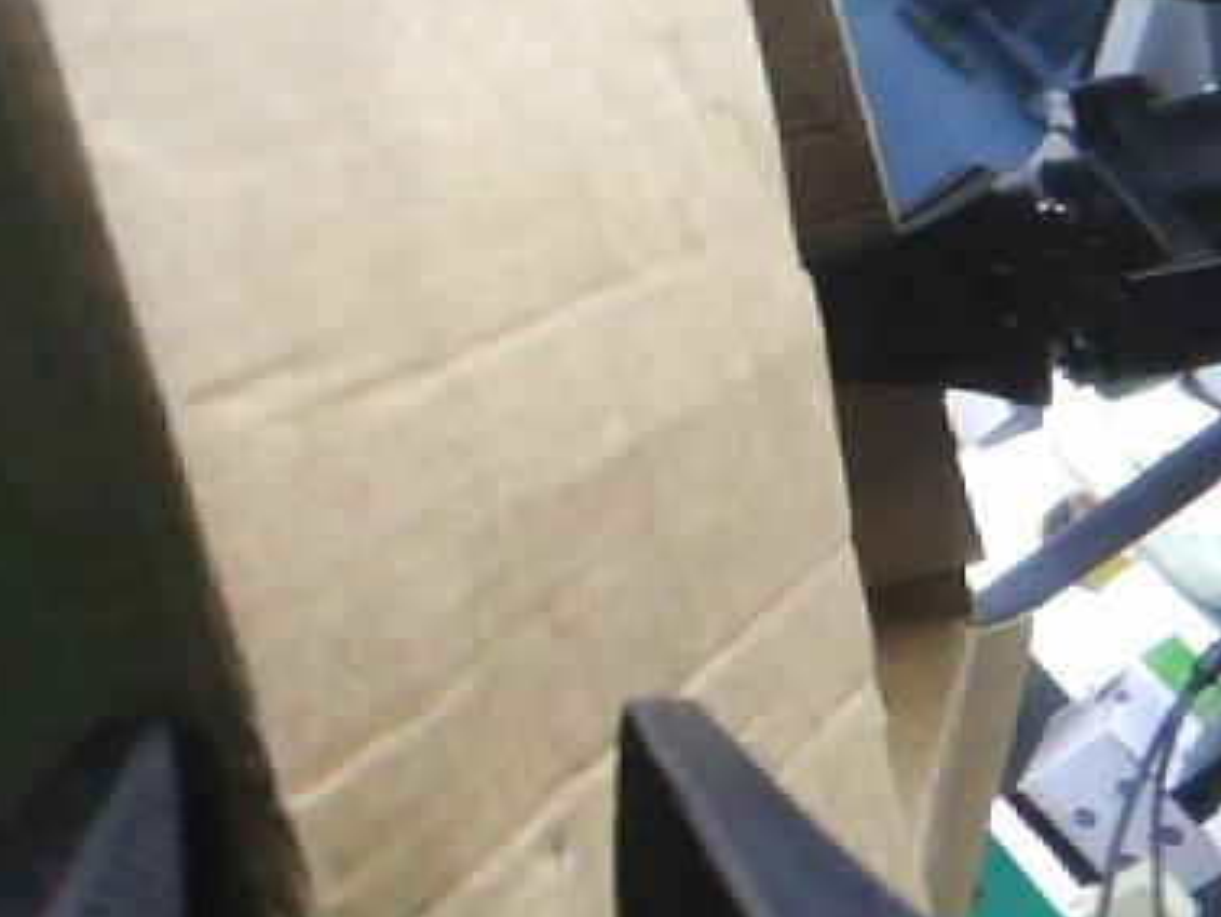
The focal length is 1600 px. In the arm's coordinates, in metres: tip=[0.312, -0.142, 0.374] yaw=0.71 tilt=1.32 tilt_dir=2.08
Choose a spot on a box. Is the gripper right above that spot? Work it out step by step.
Box: pixel (247, 199)
Where the gripper would land: (354, 864)
Error right in the image ≈ -0.030 m
Error up in the image ≈ 0.032 m
Image right, in the arm's axes = (cos(yaw), sin(yaw)) = (cos(0.71), sin(0.71)) = (0.758, 0.652)
Image up, in the arm's axes = (-sin(yaw), cos(yaw)) = (-0.652, 0.758)
Move = error right * image right + error up * image up = -0.030 * (0.758, 0.652) + 0.032 * (-0.652, 0.758) = (-0.044, 0.005) m
Goal = tip + move = (0.312, -0.142) + (-0.044, 0.005) = (0.268, -0.137) m
Distance to move = sqrt((-0.044)^2 + 0.005^2) = 0.044 m
Lined up (within 0.02 m)? 0.044 >= 0.02, so no
